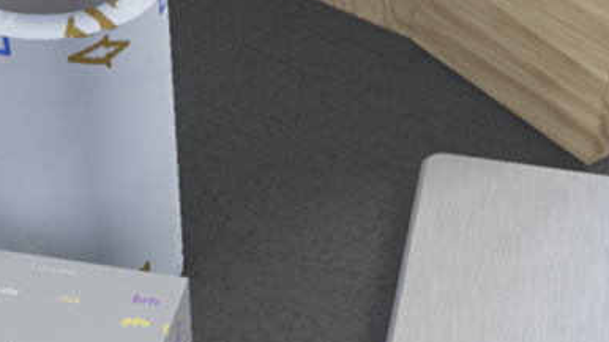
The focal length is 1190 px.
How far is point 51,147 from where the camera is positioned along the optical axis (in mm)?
360

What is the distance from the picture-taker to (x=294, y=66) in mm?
547

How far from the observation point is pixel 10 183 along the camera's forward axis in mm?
373

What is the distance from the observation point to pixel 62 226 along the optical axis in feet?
1.24

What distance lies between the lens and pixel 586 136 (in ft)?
1.59

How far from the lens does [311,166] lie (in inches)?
19.32
